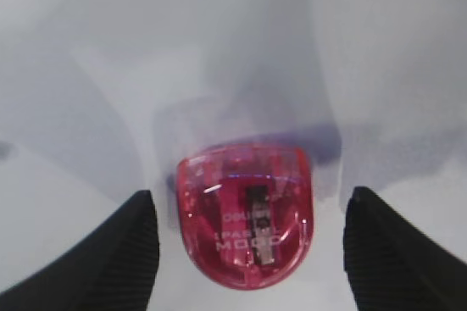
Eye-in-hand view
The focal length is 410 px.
- Find how much the red pencil sharpener is above or below the end effector axis, per the wrist camera. I need it in cm. Tell me briefly.
- Should be 0.7 cm up.
